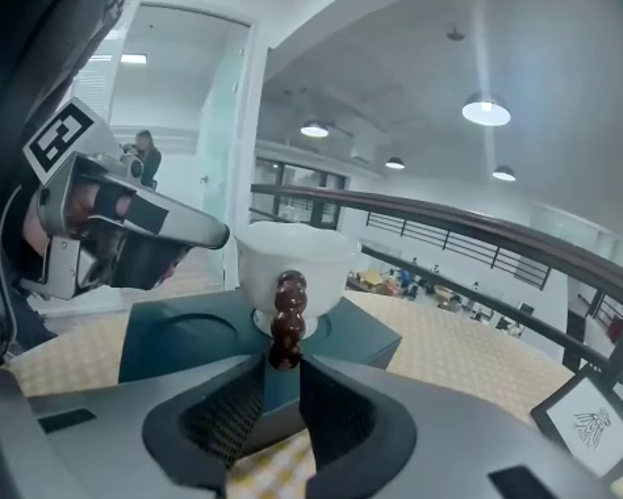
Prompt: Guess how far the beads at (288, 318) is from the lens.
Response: About 9.8 cm.

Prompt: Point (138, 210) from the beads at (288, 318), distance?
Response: About 13.0 cm.

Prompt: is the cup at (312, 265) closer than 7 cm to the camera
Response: No.

